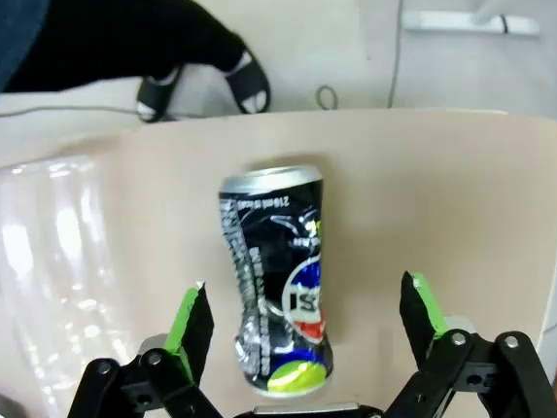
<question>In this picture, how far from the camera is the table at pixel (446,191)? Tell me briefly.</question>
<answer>Roughly 7 in from the viewpoint.</answer>
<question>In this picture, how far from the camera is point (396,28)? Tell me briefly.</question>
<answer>Roughly 34 in from the viewpoint.</answer>
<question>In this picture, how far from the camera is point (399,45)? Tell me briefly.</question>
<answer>Roughly 34 in from the viewpoint.</answer>
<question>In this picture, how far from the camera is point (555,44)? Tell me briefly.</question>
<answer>Roughly 29 in from the viewpoint.</answer>
